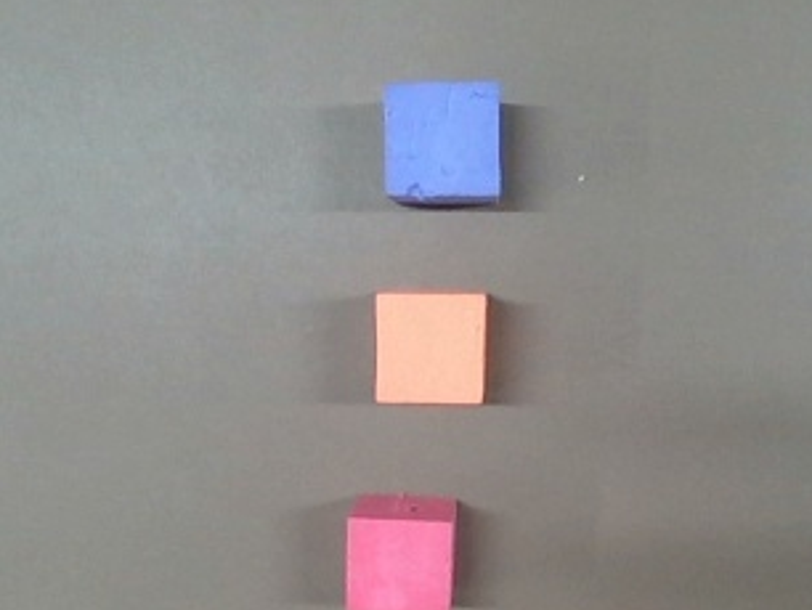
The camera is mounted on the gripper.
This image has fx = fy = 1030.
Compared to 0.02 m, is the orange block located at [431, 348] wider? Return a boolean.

True

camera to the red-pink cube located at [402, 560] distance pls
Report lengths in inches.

23.3 in

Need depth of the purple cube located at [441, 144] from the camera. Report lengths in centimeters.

54.9 cm

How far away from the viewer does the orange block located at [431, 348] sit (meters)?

0.566 m

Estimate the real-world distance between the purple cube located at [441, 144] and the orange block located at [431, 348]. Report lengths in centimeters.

10.9 cm

